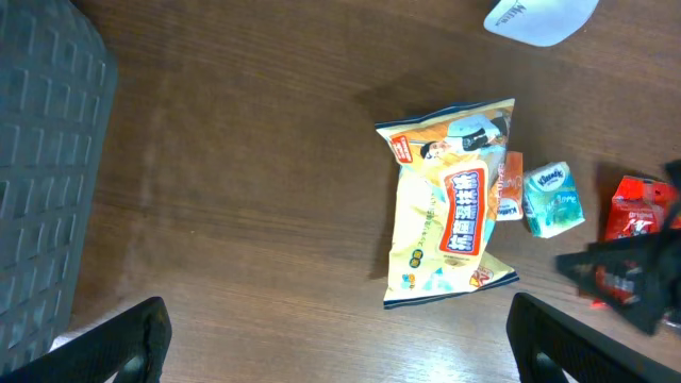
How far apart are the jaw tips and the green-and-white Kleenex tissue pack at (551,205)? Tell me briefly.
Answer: roughly 36.8 cm
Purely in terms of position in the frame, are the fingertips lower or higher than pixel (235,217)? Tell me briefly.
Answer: The fingertips are lower in the frame.
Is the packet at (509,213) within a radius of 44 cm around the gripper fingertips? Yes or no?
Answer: yes
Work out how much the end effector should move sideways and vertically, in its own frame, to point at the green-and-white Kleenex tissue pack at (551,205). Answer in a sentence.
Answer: Move the gripper 23.2 cm to the right and 10.8 cm down.
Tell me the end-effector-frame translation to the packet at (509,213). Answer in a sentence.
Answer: In the tool frame, the offset from the fingertips to the packet at (509,213) is 18.2 cm to the right, 11.3 cm down and 25.6 cm forward.
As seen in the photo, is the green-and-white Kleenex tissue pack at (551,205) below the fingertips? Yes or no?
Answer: No.
